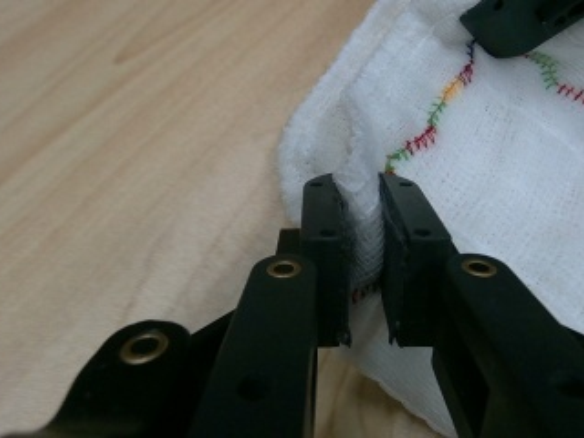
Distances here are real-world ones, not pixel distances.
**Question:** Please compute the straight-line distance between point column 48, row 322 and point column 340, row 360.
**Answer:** About 8.2 cm.

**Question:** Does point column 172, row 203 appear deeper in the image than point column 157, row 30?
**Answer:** No.

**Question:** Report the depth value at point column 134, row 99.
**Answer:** About 14.6 cm.

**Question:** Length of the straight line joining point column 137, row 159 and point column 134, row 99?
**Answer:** About 2.5 cm.

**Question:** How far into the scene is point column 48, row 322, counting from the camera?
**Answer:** About 11.7 cm.

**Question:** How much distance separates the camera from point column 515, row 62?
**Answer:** About 12.2 cm.

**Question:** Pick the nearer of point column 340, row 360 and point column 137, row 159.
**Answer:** Point column 340, row 360.

